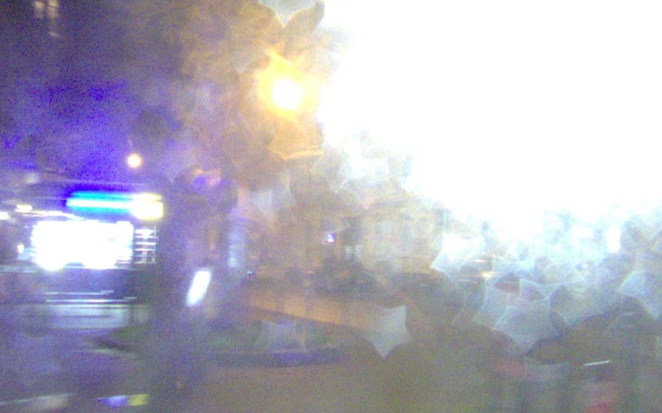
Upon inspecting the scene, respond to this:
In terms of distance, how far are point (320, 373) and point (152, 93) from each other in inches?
215

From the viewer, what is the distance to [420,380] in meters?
8.79

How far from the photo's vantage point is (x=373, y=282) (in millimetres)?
33933

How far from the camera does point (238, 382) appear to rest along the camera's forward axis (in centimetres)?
793

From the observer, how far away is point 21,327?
11717 millimetres

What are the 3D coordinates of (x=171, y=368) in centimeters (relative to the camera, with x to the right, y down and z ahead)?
(-185, 182, 820)

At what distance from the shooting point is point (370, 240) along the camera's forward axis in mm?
40099

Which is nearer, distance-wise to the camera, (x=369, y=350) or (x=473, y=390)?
(x=473, y=390)

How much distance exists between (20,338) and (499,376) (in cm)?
690

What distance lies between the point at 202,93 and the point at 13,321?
401 inches

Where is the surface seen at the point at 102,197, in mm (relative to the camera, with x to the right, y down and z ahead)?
(-5568, -254, 17201)

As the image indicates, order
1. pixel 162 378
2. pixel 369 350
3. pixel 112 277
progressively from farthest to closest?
pixel 112 277, pixel 369 350, pixel 162 378

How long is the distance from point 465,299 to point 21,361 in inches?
873

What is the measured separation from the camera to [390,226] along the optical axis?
38590mm

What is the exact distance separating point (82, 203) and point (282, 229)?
1273 inches

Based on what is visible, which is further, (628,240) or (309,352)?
(628,240)

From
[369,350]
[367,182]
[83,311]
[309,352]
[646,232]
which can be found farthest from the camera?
[367,182]

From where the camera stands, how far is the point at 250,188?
55.5m

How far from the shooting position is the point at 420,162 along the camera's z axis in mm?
36674

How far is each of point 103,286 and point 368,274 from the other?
1722 cm

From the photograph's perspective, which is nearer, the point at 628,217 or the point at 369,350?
the point at 369,350

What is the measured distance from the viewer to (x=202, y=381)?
7.77 meters

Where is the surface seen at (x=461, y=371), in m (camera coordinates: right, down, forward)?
(1.62, 2.04, 9.61)
